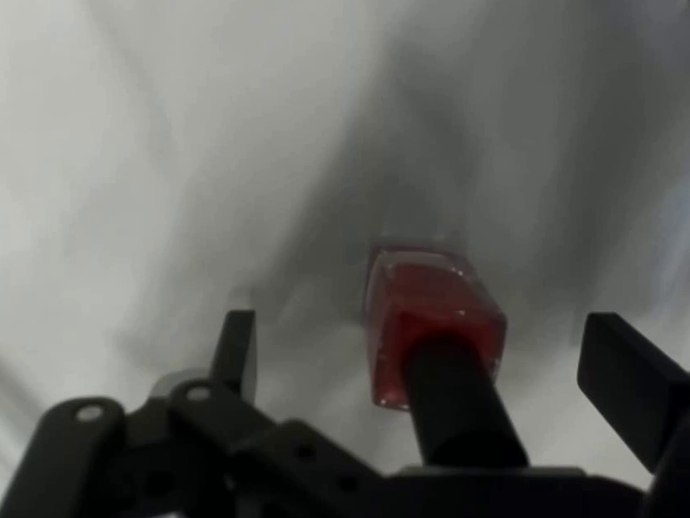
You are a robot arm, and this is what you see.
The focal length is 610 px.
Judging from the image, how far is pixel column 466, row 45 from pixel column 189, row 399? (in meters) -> 0.109m
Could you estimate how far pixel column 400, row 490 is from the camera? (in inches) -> 3.3in
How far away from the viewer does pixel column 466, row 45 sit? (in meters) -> 0.156m
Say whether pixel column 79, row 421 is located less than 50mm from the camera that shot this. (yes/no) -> No
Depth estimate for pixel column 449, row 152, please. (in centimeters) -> 16.4cm
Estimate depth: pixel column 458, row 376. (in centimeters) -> 11.9cm
